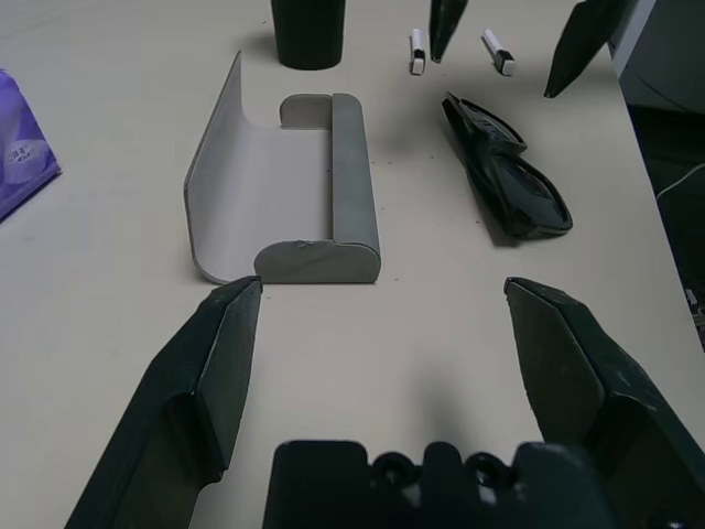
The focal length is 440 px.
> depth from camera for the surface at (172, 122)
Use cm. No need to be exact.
31 centimetres
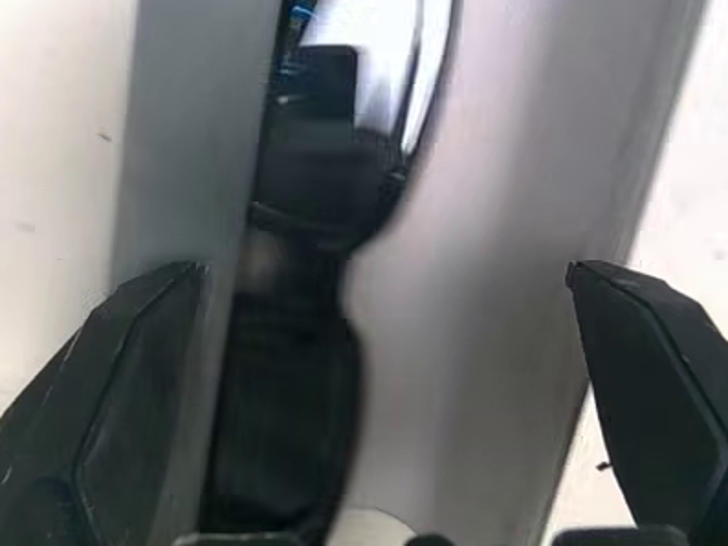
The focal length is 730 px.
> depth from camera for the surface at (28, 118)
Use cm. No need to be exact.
13 centimetres
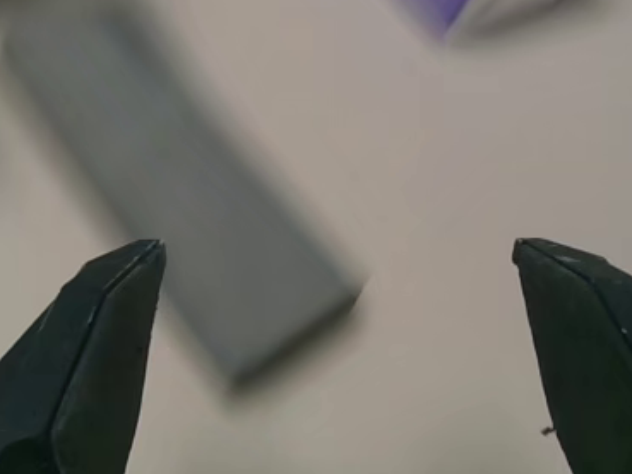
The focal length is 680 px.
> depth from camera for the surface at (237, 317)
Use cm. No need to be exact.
21 centimetres
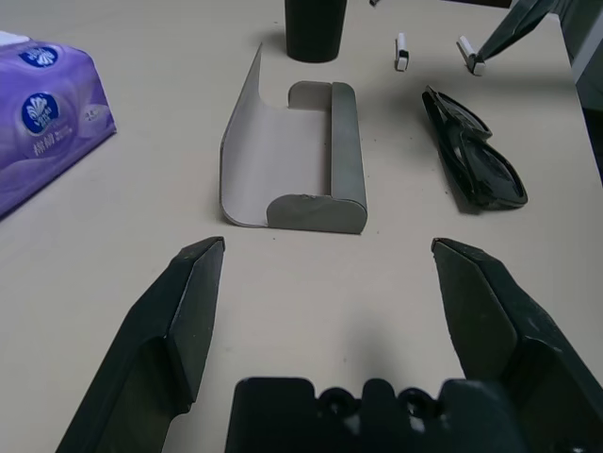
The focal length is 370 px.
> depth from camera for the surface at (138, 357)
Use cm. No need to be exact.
7 centimetres
